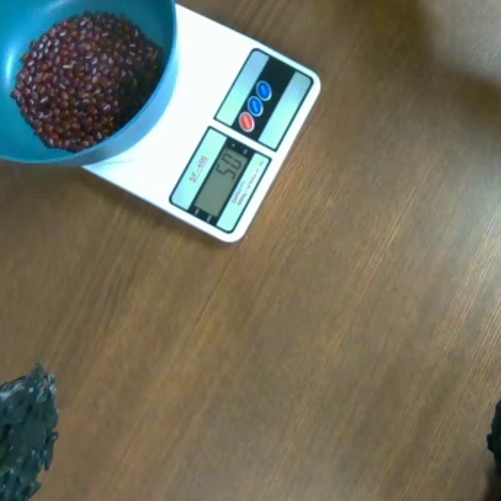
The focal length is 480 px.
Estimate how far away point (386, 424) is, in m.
0.354
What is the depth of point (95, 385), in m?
0.366
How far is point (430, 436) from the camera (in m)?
0.351
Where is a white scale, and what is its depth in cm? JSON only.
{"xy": [201, 166], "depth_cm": 36.5}
